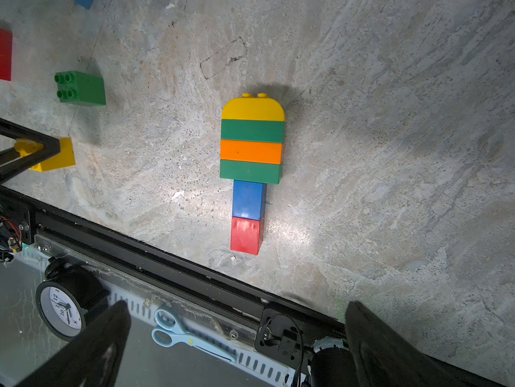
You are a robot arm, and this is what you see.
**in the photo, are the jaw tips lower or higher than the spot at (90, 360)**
higher

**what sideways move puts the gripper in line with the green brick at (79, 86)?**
187 millimetres left

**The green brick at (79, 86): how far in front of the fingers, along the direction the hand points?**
219 millimetres

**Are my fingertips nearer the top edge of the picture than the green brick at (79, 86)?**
no

